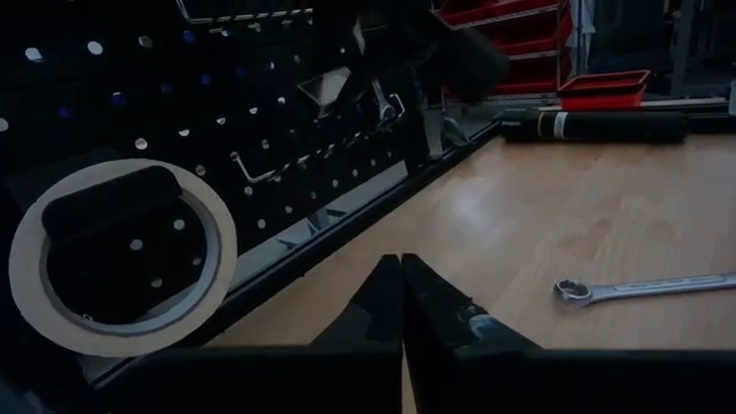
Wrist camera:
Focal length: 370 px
Checking pixel (565, 35) against pixel (215, 189), the farther from the camera turns out to be pixel (565, 35).
In the real scene, pixel (215, 189) and pixel (544, 51) are separated by 2954 mm, point to point.
The camera is separated from pixel (84, 64) by 234 mm.
A straight line from pixel (237, 37) to pixel (84, 64) would be 115 mm long.
The distance from the camera to pixel (544, 51) comes out to 2658 mm.
Measured from the camera, the closer of pixel (557, 215) and pixel (237, 37) is pixel (237, 37).
From the look of it, pixel (451, 309) is 72 mm from the camera.
